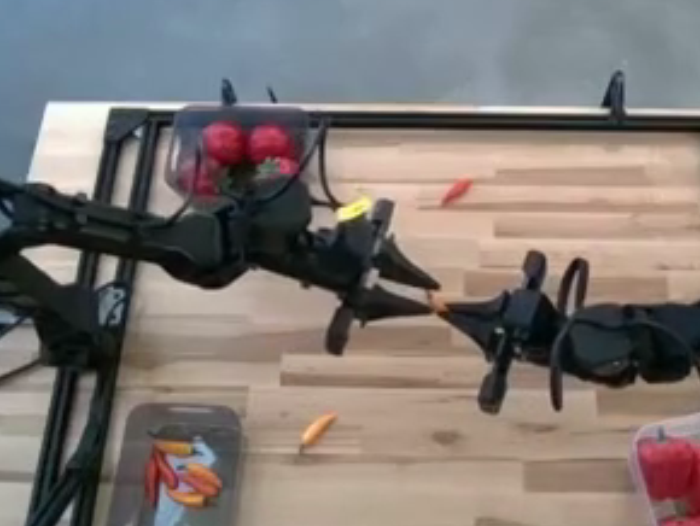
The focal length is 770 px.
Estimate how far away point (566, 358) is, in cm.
80.8
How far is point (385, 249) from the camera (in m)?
0.853
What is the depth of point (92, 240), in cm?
72.5
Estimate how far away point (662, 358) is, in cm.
79.0
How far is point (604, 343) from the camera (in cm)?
72.8
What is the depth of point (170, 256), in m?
0.786
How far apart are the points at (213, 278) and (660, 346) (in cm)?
47.0
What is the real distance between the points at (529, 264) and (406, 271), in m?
0.136
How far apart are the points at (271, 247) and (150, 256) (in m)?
0.121
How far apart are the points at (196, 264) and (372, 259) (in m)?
0.190
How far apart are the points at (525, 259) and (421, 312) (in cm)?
12.9
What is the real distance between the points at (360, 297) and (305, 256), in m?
0.074
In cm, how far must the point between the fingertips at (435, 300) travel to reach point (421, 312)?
2.2
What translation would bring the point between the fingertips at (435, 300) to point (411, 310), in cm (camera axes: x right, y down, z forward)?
-2.7, 0.9, -1.5
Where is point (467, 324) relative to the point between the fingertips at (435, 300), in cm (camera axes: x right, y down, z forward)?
3.4, 2.6, -0.2
